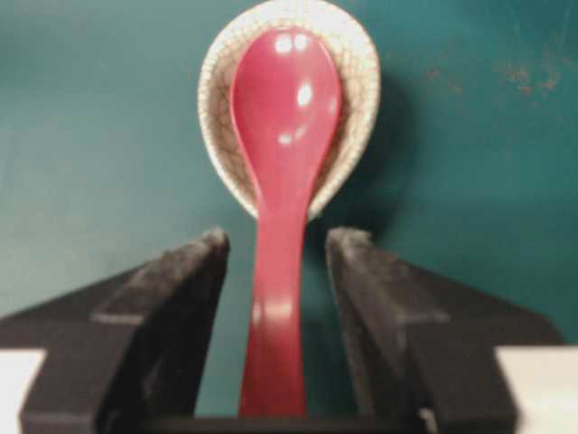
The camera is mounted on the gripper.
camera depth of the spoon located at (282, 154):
19.5cm
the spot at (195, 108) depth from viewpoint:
23.0cm
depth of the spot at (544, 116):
21.4cm
